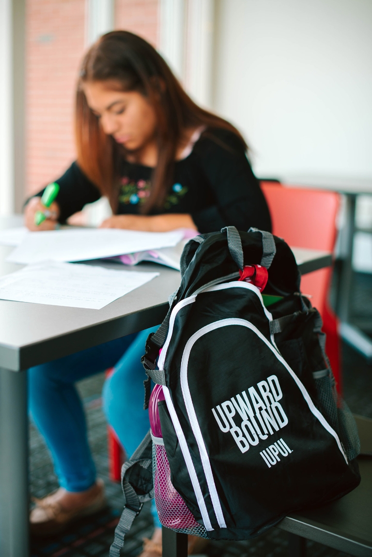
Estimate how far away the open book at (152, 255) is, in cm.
86.2
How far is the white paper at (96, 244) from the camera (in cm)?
91.9
